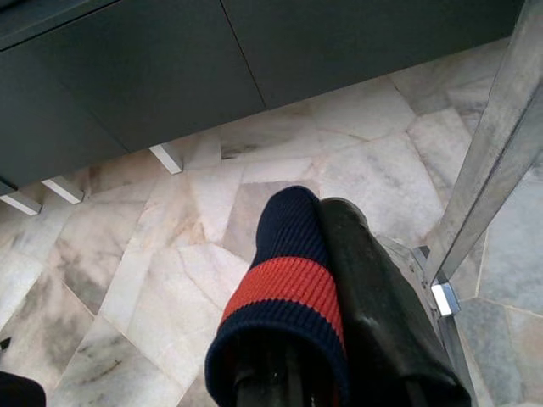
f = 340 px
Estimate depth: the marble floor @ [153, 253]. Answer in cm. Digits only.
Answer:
96.0
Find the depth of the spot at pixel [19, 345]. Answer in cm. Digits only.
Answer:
95.0
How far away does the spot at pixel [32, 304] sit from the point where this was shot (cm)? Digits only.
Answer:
101.2
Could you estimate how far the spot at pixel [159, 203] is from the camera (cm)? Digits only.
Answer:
105.8
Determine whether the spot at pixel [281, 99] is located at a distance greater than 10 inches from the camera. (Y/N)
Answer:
Y.
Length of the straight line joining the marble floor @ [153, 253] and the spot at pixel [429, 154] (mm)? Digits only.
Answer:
771
